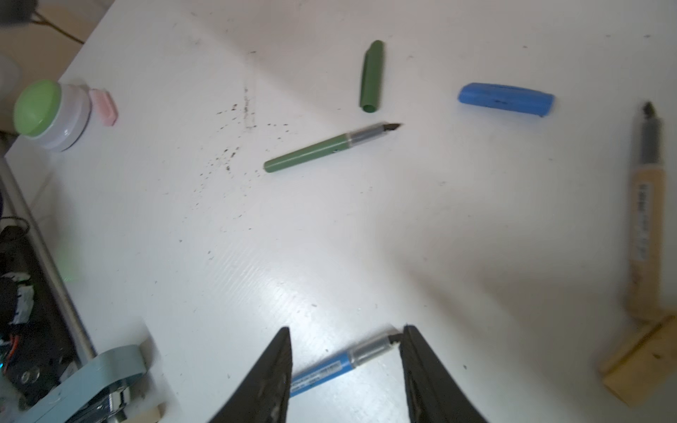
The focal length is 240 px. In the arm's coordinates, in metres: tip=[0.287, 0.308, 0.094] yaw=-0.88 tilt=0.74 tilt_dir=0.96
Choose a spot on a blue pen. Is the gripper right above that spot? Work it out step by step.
Blue pen: at (330, 367)
Spot straight below the gripper: (371, 307)
Error right in the image ≈ -0.031 m
Error up in the image ≈ -0.037 m
Image right, in the arm's axes = (cos(yaw), sin(yaw)) = (cos(-0.88), sin(-0.88)) = (0.637, -0.771)
Image up, in the arm's axes = (-sin(yaw), cos(yaw)) = (0.771, 0.637)
Move = error right · image right + error up · image up = -0.031 · (0.637, -0.771) + (-0.037) · (0.771, 0.637) = (-0.048, 0.000) m
Goal = tip + move = (0.287, 0.308) + (-0.048, 0.000) = (0.239, 0.308) m
Length of the move = √((-0.048)² + 0.000²) = 0.048 m
Lined up (within 0.02 m)? 0.048 ≥ 0.02, so no
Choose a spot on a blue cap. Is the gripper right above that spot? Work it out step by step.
Blue cap: at (505, 98)
Spot straight below the gripper: (371, 307)
Error right in the image ≈ 0.100 m
Error up in the image ≈ 0.134 m
Image right, in the arm's axes = (cos(yaw), sin(yaw)) = (cos(-0.88), sin(-0.88)) = (0.637, -0.771)
Image up, in the arm's axes = (-sin(yaw), cos(yaw)) = (0.771, 0.637)
Move = error right · image right + error up · image up = 0.100 · (0.637, -0.771) + 0.134 · (0.771, 0.637) = (0.167, 0.008) m
Goal = tip + move = (0.287, 0.308) + (0.167, 0.008) = (0.454, 0.316) m
Length of the move = √(0.167² + 0.008²) = 0.167 m
Lined up (within 0.02 m)? 0.167 ≥ 0.02, so no
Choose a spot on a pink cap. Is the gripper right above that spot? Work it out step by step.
Pink cap: at (104, 106)
Spot straight below the gripper: (371, 307)
Error right in the image ≈ -0.340 m
Error up in the image ≈ 0.219 m
Image right, in the arm's axes = (cos(yaw), sin(yaw)) = (cos(-0.88), sin(-0.88)) = (0.637, -0.771)
Image up, in the arm's axes = (-sin(yaw), cos(yaw)) = (0.771, 0.637)
Move = error right · image right + error up · image up = -0.340 · (0.637, -0.771) + 0.219 · (0.771, 0.637) = (-0.048, 0.402) m
Goal = tip + move = (0.287, 0.308) + (-0.048, 0.402) = (0.239, 0.710) m
Length of the move = √((-0.048)² + 0.402²) = 0.405 m
Lined up (within 0.02 m)? 0.405 ≥ 0.02, so no
